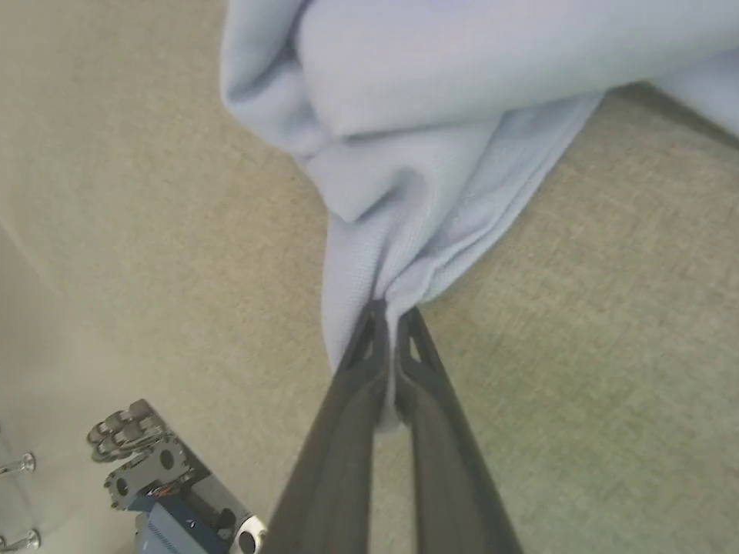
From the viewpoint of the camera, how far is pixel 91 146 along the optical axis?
210 millimetres

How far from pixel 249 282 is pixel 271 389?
0.047 meters

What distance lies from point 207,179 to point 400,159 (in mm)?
107

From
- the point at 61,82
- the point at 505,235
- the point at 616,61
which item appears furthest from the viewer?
the point at 61,82

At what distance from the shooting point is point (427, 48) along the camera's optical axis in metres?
0.084

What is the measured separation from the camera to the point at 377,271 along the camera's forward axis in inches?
4.42

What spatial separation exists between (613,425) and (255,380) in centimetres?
13.2

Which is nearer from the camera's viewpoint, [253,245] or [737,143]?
[737,143]

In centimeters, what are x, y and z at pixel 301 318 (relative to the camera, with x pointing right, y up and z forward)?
(-2.7, -1.6, 15.1)

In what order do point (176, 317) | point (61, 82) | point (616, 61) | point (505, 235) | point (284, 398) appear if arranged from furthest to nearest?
1. point (61, 82)
2. point (176, 317)
3. point (284, 398)
4. point (505, 235)
5. point (616, 61)

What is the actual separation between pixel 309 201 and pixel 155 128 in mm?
100

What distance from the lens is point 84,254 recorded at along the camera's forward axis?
0.222m

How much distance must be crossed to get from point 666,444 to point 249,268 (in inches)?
6.04

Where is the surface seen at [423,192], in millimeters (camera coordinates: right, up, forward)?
(15, 23, 101)

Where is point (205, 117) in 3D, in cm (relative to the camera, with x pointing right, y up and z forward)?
(-7.3, 7.1, 16.9)

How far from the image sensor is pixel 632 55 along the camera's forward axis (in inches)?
2.94

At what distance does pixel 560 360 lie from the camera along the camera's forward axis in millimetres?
111

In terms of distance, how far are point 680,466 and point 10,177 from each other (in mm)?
392

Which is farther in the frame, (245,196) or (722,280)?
(245,196)

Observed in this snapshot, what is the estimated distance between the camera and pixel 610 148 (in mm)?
104

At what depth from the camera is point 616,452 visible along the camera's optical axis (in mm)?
105

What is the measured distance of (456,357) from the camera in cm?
12.4

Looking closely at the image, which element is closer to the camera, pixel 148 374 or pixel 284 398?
pixel 284 398
